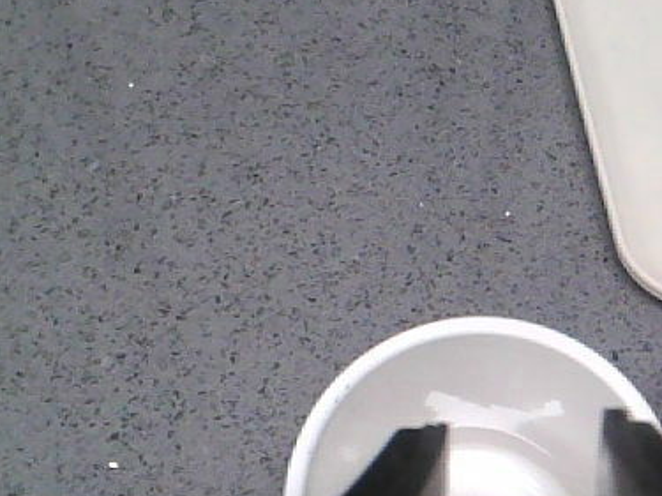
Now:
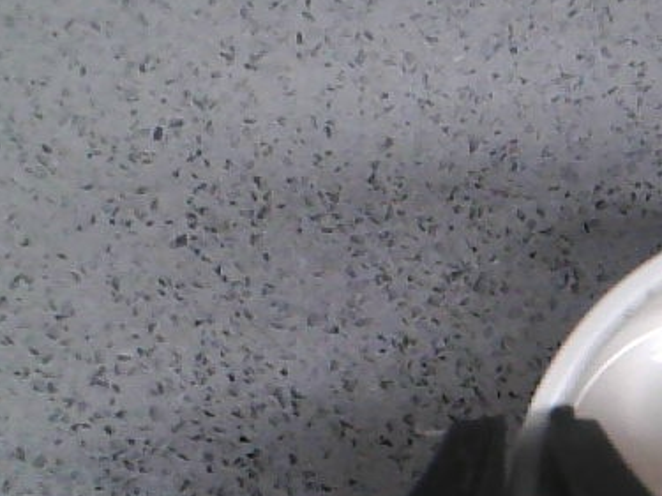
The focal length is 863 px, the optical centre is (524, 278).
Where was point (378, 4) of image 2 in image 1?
[274, 279]
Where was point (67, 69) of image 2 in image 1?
[41, 322]
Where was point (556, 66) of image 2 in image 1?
[396, 316]
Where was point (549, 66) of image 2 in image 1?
[391, 316]
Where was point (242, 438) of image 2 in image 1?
out of view
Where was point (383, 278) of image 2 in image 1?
[265, 460]
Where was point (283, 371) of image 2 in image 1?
out of view
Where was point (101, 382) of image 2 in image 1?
out of view
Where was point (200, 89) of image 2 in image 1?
[139, 334]
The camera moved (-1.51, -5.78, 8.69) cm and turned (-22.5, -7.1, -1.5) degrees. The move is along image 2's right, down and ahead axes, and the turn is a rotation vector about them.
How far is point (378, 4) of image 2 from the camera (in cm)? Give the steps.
Same point in image 1: (274, 279)
Lens distortion: small
With the camera's turn undone = (274, 279) rotated by (22.5, 7.1, 1.5) degrees = (377, -79)
Shift in y = -79 - 4 = -83 px
Pixels from centre = -79 - 278 = -357 px
Depth = (focal length * move down - pixels from centre * move ahead) / shift = (863 * (-5.78) - (-357) * 8.69) / (-83) = (-4988.14 - (-3102.33)) / (-83) = -1885.81 / (-83) = 22.7 cm
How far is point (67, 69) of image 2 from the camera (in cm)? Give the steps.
Same point in image 1: (41, 322)
Lens distortion: small
With the camera's turn undone = (41, 322) rotated by (22.5, 7.1, 1.5) degrees = (153, -33)
Shift in y = -33 - 69 = -102 px
Pixels from centre = -33 - 278 = -311 px
Depth = (focal length * move down - pixels from centre * move ahead) / shift = (863 * (-5.78) - (-311) * 8.69) / (-102) = (-4988.14 - (-2702.59)) / (-102) = -2285.55 / (-102) = 22.4 cm
